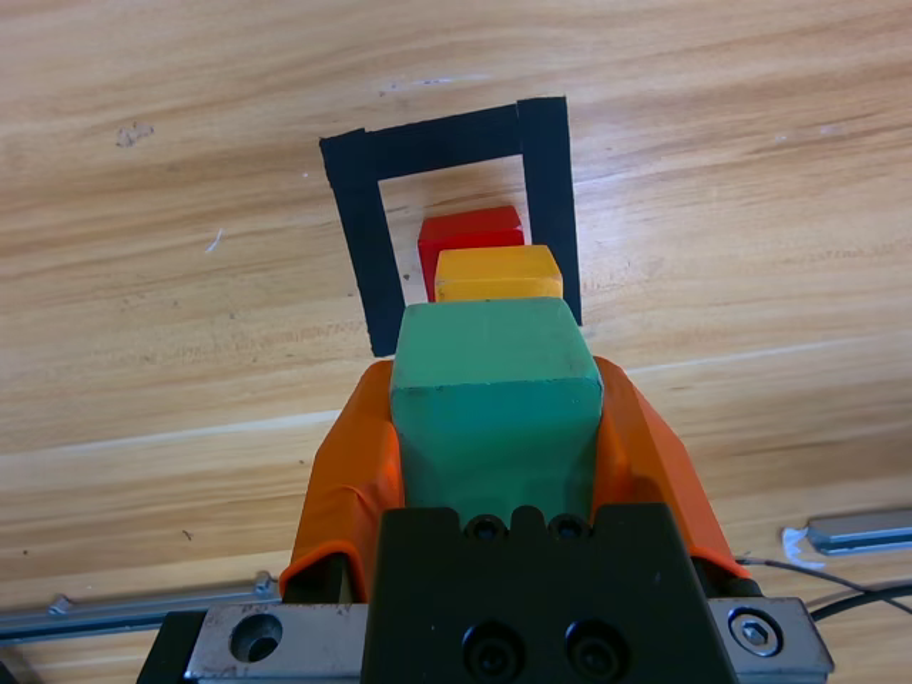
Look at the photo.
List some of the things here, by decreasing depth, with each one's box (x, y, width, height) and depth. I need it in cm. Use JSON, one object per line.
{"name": "metal rail", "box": [0, 571, 281, 75], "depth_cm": 34.8}
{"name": "metal rail", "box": [808, 509, 104, 47], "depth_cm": 30.8}
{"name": "black tape square", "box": [321, 97, 260, 259], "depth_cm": 23.6}
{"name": "red block", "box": [418, 207, 106, 95], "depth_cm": 22.5}
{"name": "yellow block", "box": [435, 245, 128, 57], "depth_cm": 17.4}

